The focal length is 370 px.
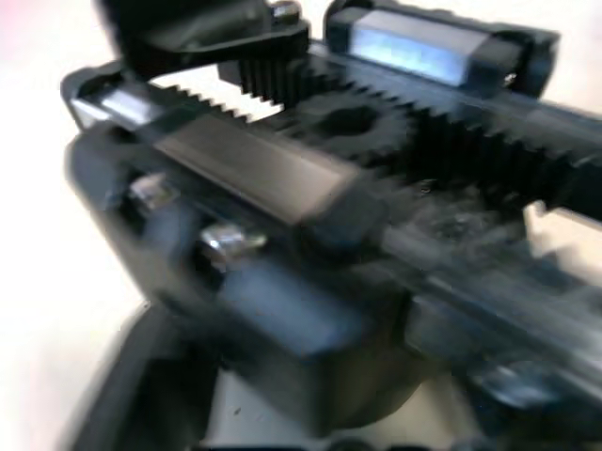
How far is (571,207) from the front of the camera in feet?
0.219

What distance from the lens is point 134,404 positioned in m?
0.063

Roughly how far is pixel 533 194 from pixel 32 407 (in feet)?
0.358

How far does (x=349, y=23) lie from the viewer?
0.241 ft

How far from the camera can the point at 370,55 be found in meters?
0.074

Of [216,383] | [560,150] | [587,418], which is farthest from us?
[216,383]

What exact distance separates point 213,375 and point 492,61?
0.083 m

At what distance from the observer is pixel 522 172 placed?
0.205 ft

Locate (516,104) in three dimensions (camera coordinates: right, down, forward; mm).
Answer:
(40, -22, 66)

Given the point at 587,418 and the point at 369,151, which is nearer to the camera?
the point at 587,418

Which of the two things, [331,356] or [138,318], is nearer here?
[331,356]

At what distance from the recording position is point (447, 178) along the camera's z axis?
0.068 meters

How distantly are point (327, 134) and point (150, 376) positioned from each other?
0.053 metres

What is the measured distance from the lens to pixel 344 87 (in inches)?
2.82

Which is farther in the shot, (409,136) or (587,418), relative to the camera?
(409,136)

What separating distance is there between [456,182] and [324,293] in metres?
0.036

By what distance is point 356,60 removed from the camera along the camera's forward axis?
0.249ft

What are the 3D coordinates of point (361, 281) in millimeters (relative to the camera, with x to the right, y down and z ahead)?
(8, 7, 49)

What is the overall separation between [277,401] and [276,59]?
7.1 cm

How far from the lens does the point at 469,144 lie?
0.065 m

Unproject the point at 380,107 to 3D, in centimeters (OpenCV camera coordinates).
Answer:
(1.5, -2.2, 6.7)

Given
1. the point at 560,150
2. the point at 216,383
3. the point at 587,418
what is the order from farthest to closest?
the point at 216,383 > the point at 560,150 > the point at 587,418
